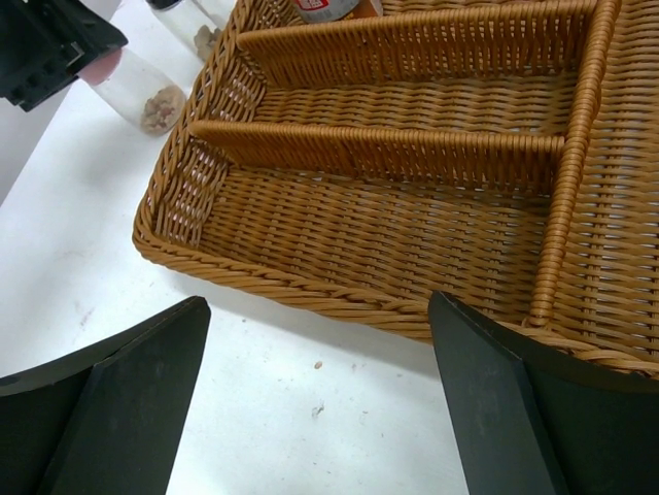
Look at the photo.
1. Does the point at (558, 90) appear deeper in the image than the point at (278, 119)? True or false?
false
2. Please give distance of the point at (116, 461) from the point at (180, 411). In millimetres, please. Answer in a sentence.
They're about 36 millimeters apart.
3. What's the camera depth reading for the point at (201, 300) (millimetres)? Answer in a sentence.
The point at (201, 300) sits about 144 millimeters away.
4. Which object, the point at (180, 411) or the point at (267, 84), has more distance to the camera? Tell me briefly.
Looks like the point at (267, 84).
5. Estimate how far from the lens the point at (116, 461) is. In millimetres, please. Tell me briefly.
Close to 86 millimeters.
6. How far from the point at (595, 297) is the point at (201, 300) (millimetres)? Tell me briefly.
Roughly 185 millimeters.
7. In three-dimensional space, how far apart are the point at (558, 90) and the point at (278, 119) (millimetres)? Answer in a sentence.
My estimate is 212 millimeters.
